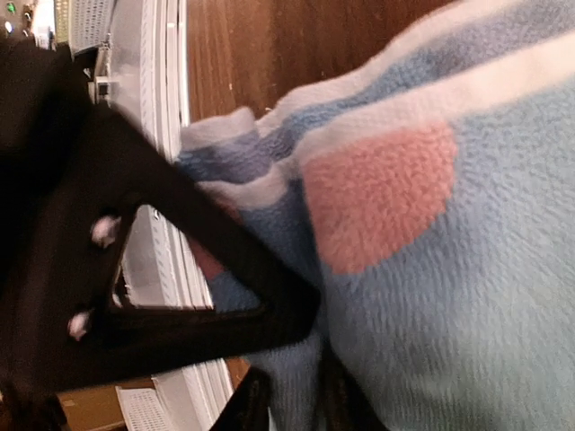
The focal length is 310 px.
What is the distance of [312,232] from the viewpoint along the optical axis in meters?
0.083

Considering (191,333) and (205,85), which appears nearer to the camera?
(191,333)

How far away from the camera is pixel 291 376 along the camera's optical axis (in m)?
0.080

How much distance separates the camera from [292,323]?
3.29 inches

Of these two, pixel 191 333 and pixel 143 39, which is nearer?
pixel 191 333

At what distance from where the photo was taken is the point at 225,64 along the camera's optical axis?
0.144 meters

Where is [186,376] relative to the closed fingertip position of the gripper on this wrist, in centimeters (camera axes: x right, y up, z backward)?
(-13.0, -14.4, -22.7)

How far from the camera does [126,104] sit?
0.364m

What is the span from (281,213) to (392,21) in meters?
0.064

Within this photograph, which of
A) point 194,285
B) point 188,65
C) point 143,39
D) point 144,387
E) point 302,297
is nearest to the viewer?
point 302,297

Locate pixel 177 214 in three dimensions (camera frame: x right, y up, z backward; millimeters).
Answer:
(-24, 0, -62)

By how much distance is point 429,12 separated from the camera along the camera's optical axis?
0.062 metres

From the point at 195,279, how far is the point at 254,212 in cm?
15.9

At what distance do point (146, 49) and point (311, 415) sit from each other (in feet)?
1.076

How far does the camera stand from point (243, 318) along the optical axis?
0.075m

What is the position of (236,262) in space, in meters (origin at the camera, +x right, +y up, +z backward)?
(-0.013, -0.012, -0.073)

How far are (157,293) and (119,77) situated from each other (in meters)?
0.352

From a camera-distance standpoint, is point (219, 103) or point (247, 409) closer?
point (247, 409)

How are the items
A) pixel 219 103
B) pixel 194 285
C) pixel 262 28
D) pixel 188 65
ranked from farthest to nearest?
pixel 194 285 > pixel 188 65 > pixel 219 103 > pixel 262 28

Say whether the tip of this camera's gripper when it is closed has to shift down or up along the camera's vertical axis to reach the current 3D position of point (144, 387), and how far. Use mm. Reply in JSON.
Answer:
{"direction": "down", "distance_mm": 449}

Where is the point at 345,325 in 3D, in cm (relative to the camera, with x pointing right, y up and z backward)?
(1.5, -3.0, -7.8)

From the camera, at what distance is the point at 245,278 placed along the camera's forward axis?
7.5 cm

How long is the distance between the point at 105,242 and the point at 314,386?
0.227ft

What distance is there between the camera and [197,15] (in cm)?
16.6

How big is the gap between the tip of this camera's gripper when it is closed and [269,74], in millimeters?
116

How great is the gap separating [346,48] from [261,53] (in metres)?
0.048

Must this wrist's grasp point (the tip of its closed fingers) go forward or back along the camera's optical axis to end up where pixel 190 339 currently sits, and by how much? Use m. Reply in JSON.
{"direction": "back", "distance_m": 0.028}
